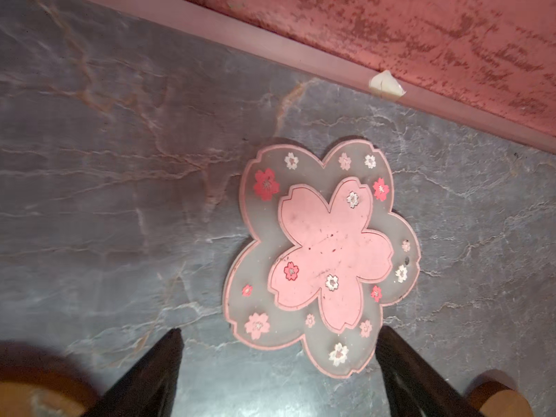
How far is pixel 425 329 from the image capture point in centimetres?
19.2

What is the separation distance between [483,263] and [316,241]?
18.0cm

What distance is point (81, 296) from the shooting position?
4.57 inches

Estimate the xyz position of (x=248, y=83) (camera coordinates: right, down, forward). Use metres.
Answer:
(-0.019, -0.074, 0.148)

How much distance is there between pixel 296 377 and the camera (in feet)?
0.492

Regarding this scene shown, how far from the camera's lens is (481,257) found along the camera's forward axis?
21.9cm

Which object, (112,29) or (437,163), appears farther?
(437,163)

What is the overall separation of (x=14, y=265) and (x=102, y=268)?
34 millimetres

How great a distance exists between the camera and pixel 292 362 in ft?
0.489

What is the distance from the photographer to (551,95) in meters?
0.218

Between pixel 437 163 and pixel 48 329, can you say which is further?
pixel 437 163

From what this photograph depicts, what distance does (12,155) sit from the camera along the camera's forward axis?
4.29 inches

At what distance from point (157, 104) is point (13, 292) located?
4.22 inches

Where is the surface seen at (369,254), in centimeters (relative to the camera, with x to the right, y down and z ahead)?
(6.8, 3.2, 17.5)

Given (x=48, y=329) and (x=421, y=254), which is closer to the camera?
(x=48, y=329)

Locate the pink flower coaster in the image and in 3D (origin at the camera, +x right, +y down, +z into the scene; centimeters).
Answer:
(320, 253), at (2.9, 2.9, 16.1)

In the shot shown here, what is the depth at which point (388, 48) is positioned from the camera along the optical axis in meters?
0.180

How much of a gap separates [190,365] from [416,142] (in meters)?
0.221
